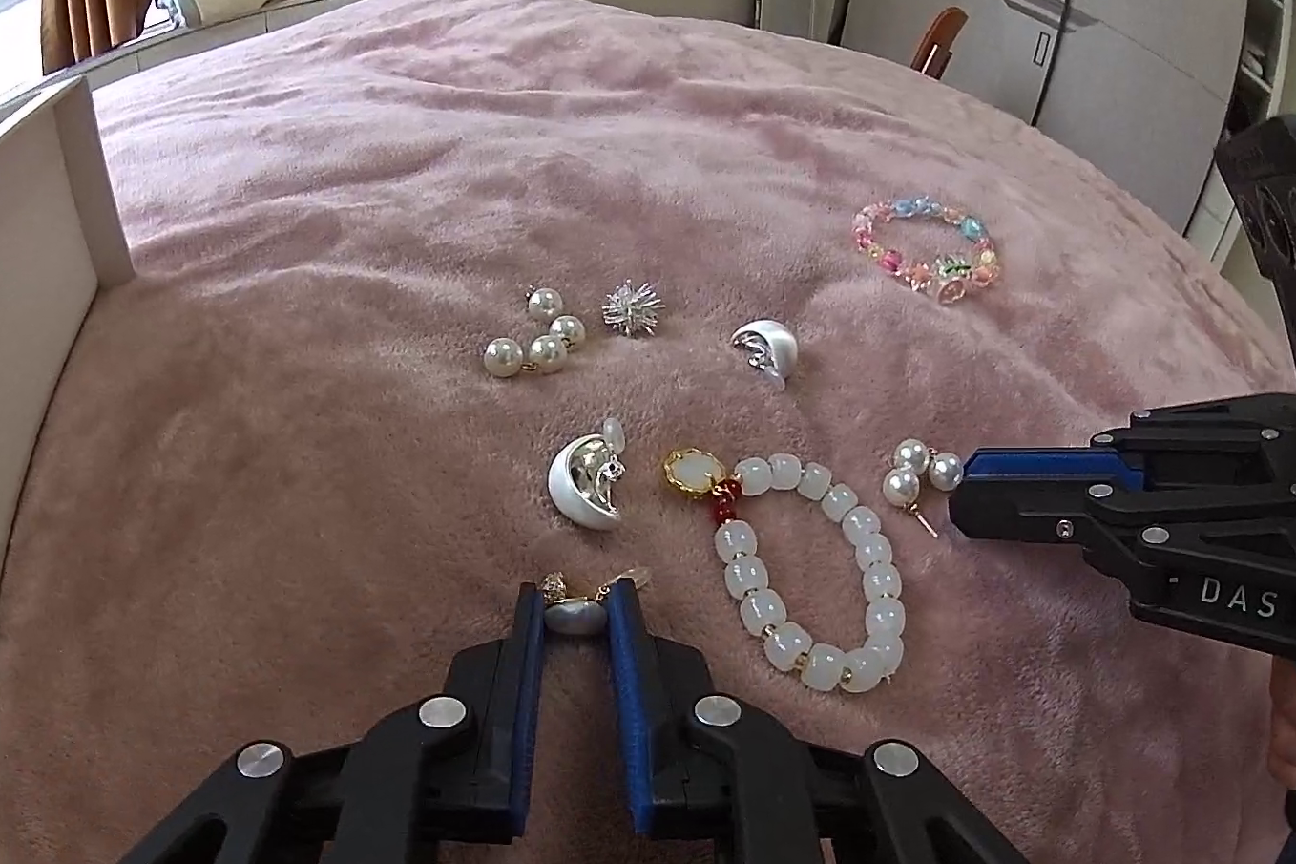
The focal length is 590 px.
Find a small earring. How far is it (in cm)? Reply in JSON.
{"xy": [584, 471], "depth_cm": 14.7}
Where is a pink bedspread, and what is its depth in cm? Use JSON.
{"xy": [286, 492], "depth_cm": 13.7}
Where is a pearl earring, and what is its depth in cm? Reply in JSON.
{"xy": [918, 462], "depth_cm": 15.9}
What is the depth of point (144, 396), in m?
0.15
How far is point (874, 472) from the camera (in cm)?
16.0
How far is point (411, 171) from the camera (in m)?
0.26
